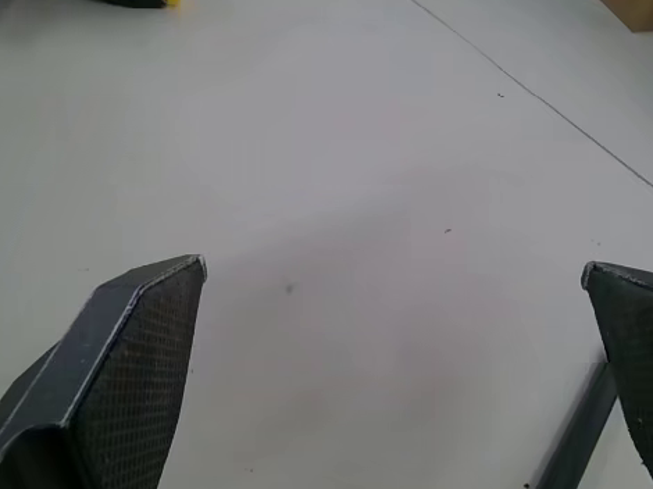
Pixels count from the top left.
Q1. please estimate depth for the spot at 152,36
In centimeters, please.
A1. Close to 29.4 centimeters.

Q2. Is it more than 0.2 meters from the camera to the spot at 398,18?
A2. Yes.

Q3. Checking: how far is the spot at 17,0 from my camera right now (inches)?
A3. Its depth is about 11.4 inches.

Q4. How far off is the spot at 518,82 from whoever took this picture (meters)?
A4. The spot at 518,82 sits about 0.331 meters away.

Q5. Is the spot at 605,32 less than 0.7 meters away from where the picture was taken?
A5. Yes.

